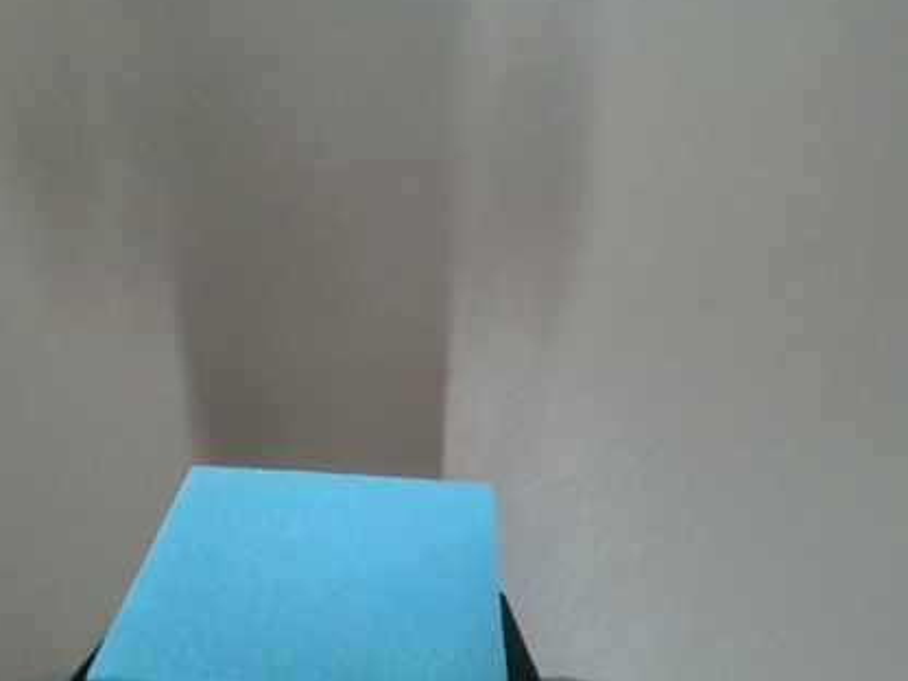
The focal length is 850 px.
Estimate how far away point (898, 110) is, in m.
0.199
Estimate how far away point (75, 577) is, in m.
0.244
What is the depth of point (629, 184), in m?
0.208
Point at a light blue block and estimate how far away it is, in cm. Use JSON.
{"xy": [302, 666], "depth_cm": 11.5}
